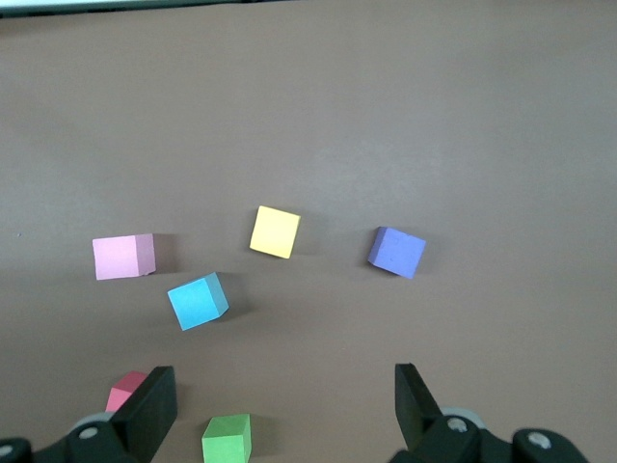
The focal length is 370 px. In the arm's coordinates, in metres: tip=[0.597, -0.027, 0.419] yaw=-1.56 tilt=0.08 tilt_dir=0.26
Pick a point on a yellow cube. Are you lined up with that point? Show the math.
Yellow cube: at (275, 231)
Going straight down, the gripper lands at: (306, 260)
Offset right in the image ≈ -0.042 m
Offset up in the image ≈ 0.048 m
Image right, in the arm's axes = (cos(yaw), sin(yaw)) = (cos(-1.56), sin(-1.56)) = (0.011, -1.000)
Image up, in the arm's axes = (-sin(yaw), cos(yaw)) = (1.000, 0.011)
Move = offset right · image right + offset up · image up = -0.042 · (0.011, -1.000) + 0.048 · (1.000, 0.011) = (0.048, 0.043) m
New position = tip + move = (0.597, -0.027) + (0.048, 0.043) = (0.645, 0.016) m
Length of the move = √(0.048² + 0.043²) = 0.064 m
Lined up (within 0.02 m)? 0.064 ≥ 0.02, so no
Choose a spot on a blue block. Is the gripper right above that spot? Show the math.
Blue block: at (397, 250)
Going straight down, the gripper lands at: (306, 260)
Offset right in the image ≈ 0.129 m
Offset up in the image ≈ 0.020 m
Image right, in the arm's axes = (cos(yaw), sin(yaw)) = (cos(-1.56), sin(-1.56)) = (0.011, -1.000)
Image up, in the arm's axes = (-sin(yaw), cos(yaw)) = (1.000, 0.011)
Move = offset right · image right + offset up · image up = 0.129 · (0.011, -1.000) + 0.020 · (1.000, 0.011) = (0.021, -0.129) m
New position = tip + move = (0.597, -0.027) + (0.021, -0.129) = (0.618, -0.156) m
Length of the move = √(0.021² + (-0.129)²) = 0.131 m
Lined up (within 0.02 m)? 0.131 ≥ 0.02, so no
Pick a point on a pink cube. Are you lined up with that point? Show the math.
Pink cube: at (120, 256)
Going straight down, the gripper lands at: (306, 260)
Offset right in the image ≈ -0.258 m
Offset up in the image ≈ 0.016 m
Image right, in the arm's axes = (cos(yaw), sin(yaw)) = (cos(-1.56), sin(-1.56)) = (0.011, -1.000)
Image up, in the arm's axes = (-sin(yaw), cos(yaw)) = (1.000, 0.011)
Move = offset right · image right + offset up · image up = -0.258 · (0.011, -1.000) + 0.016 · (1.000, 0.011) = (0.013, 0.258) m
New position = tip + move = (0.597, -0.027) + (0.013, 0.258) = (0.610, 0.231) m
Length of the move = √(0.013² + 0.258²) = 0.258 m
Lined up (within 0.02 m)? 0.258 ≥ 0.02, so no
